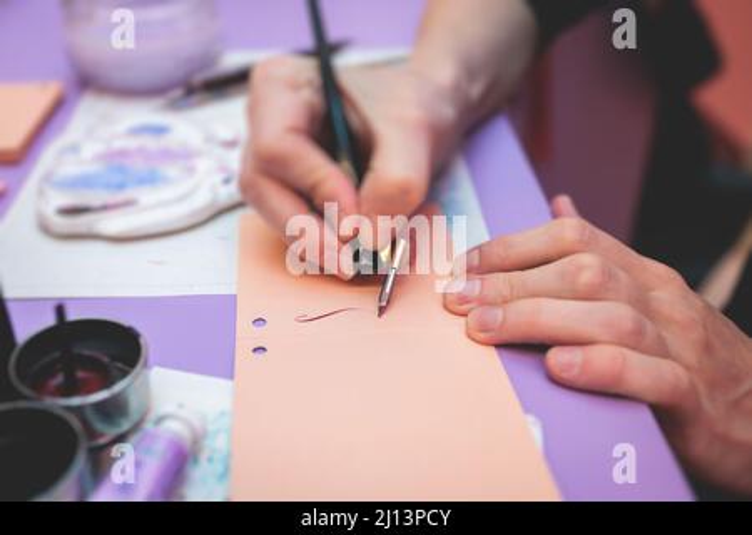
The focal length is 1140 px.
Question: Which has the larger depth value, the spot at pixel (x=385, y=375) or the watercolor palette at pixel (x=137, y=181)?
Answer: watercolor palette at pixel (x=137, y=181)

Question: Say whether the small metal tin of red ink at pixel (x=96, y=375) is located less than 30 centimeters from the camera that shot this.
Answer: no

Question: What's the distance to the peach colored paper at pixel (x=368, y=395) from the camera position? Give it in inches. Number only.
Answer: 17.5

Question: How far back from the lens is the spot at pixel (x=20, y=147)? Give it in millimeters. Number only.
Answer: 604

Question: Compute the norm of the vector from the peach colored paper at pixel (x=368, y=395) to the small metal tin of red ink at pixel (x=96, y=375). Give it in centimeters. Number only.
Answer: 10.4

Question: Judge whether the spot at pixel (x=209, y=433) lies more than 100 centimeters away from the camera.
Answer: no

